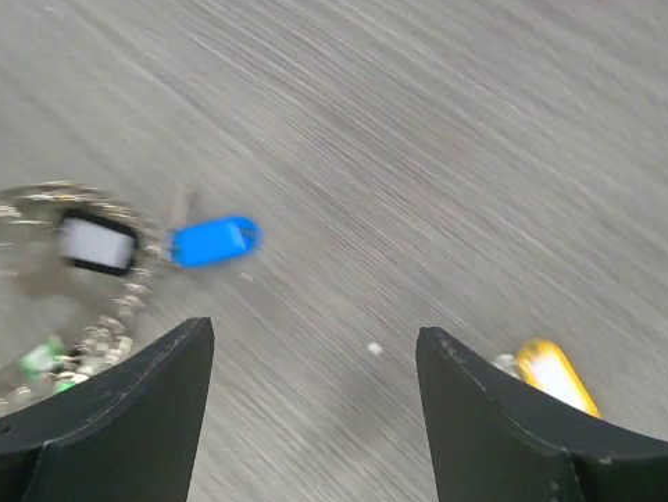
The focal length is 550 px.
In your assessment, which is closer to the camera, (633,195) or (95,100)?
(633,195)

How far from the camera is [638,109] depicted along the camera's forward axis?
0.899 feet

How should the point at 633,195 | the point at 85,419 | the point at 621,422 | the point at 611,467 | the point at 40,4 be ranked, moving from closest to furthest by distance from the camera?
the point at 611,467, the point at 85,419, the point at 621,422, the point at 633,195, the point at 40,4

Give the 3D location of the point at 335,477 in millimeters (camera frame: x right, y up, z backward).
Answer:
(1, -111, -263)

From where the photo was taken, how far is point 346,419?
0.268 meters

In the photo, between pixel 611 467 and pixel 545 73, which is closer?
pixel 611 467

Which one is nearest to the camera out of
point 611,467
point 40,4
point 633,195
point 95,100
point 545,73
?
point 611,467

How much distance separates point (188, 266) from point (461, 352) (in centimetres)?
20.6

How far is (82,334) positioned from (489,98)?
0.855 ft

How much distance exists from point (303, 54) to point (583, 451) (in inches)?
11.61

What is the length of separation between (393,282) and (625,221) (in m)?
0.115

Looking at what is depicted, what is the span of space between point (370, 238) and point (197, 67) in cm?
15.3

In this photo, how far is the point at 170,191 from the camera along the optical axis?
0.317 metres

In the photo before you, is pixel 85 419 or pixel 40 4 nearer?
pixel 85 419

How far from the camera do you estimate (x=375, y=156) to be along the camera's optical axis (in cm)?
29.6

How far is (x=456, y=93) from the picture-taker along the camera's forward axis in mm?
295

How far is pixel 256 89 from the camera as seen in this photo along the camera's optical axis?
32.0 cm

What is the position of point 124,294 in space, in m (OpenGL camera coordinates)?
(-0.119, -0.025, -0.305)

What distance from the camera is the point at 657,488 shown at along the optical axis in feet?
0.154

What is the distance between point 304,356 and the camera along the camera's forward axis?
0.916ft

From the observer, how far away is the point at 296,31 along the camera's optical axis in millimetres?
324

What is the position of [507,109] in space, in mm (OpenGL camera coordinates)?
(90, 74, -287)

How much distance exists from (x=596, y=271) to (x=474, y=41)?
139 millimetres
